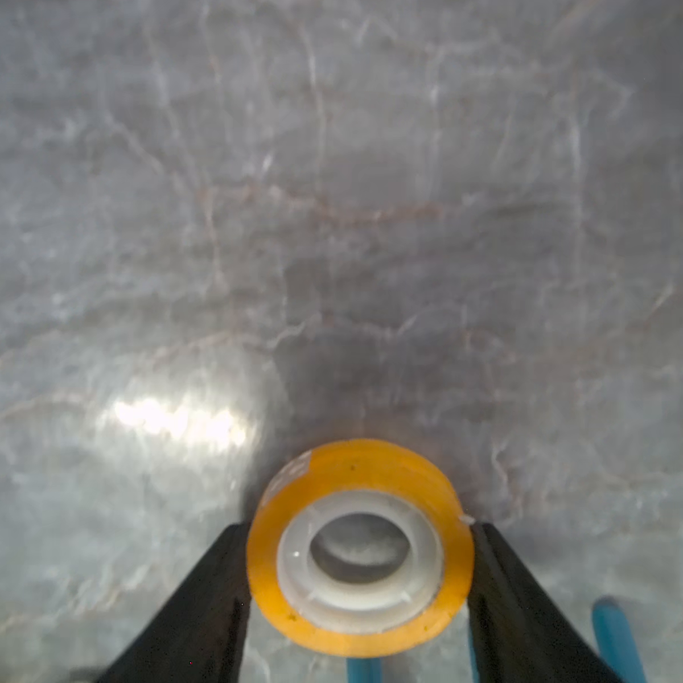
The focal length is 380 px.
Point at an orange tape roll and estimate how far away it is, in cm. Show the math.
Pixel: (342, 617)
Edge pixels: (247, 548), (473, 548)
Apparent size = 473 - 247 = 226 px
Physical size ~ 5.1 cm
Distance from the camera = focal length * physical size / apparent size = 380 * 5.1 / 226 = 8.6 cm
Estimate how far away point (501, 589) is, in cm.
7.4
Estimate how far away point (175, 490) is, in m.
0.095
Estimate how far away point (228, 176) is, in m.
0.076
